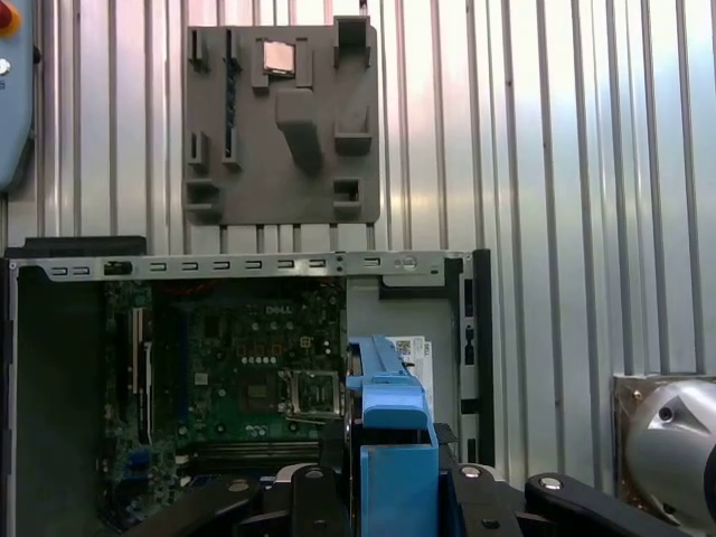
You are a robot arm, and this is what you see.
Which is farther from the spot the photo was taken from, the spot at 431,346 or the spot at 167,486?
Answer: spot at 167,486
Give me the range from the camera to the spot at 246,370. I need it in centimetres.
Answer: 45.6
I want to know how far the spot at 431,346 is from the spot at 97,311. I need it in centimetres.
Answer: 34.3
